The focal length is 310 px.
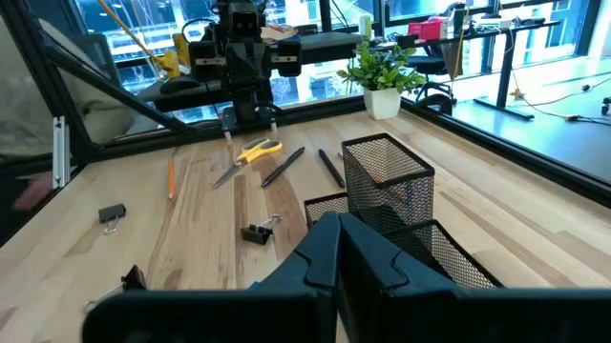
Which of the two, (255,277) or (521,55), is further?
(521,55)

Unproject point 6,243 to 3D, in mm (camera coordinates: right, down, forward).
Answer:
(-419, 99, 421)

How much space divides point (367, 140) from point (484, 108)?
130.79 inches

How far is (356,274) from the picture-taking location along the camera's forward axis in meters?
0.077

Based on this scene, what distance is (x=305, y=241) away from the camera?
0.081 metres

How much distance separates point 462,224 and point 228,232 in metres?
0.275

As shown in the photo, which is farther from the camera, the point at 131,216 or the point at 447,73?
the point at 447,73

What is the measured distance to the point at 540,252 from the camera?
29.3cm

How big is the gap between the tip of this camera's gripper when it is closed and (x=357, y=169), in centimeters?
19.6

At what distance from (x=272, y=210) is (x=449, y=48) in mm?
3173

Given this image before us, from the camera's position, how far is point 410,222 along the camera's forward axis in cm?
28.8

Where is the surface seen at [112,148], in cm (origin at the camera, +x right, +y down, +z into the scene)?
(-44.4, -5.2, 68.4)

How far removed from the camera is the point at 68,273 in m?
0.348

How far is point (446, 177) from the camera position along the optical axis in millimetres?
438

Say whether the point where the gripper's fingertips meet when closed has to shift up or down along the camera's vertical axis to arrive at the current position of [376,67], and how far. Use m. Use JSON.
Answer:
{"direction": "up", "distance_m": 0.232}

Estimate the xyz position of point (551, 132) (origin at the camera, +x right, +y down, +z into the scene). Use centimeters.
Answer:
(189.9, -30.5, 243.2)

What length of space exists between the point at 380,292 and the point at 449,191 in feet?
1.265

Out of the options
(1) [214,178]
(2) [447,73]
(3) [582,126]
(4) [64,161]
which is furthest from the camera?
(2) [447,73]

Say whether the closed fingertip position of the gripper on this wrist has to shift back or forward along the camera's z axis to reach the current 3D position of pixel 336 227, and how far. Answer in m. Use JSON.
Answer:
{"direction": "back", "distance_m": 0.018}

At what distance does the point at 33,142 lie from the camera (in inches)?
26.85

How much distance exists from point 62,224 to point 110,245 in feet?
0.417

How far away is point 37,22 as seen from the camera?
56.1cm

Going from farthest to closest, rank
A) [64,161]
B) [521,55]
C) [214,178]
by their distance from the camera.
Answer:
[521,55]
[64,161]
[214,178]

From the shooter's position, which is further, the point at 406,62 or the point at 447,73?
the point at 447,73

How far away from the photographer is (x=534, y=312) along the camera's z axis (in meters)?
0.035

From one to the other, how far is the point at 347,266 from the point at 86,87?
0.791m

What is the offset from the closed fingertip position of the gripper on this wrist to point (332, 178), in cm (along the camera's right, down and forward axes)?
(2.2, -0.7, 36.8)
